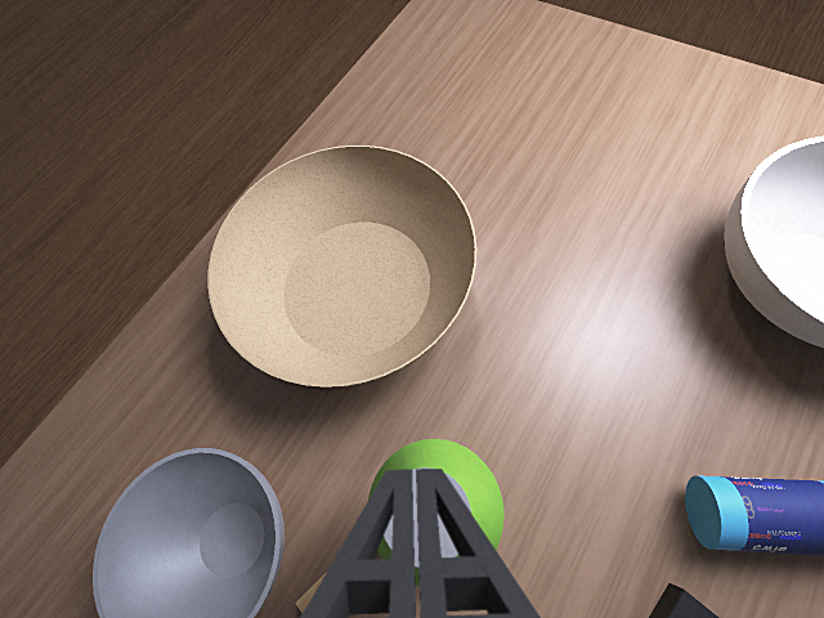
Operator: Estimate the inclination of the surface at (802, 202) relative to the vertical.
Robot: 48 deg.
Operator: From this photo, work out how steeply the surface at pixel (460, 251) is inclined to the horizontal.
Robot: 60 deg.
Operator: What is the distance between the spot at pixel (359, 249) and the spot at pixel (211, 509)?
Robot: 23.7 cm.
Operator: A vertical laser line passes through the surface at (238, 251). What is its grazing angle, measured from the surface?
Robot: 27 deg.
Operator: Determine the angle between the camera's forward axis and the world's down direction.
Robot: 23 deg.
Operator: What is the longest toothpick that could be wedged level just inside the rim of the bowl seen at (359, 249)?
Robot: 20.2 cm.
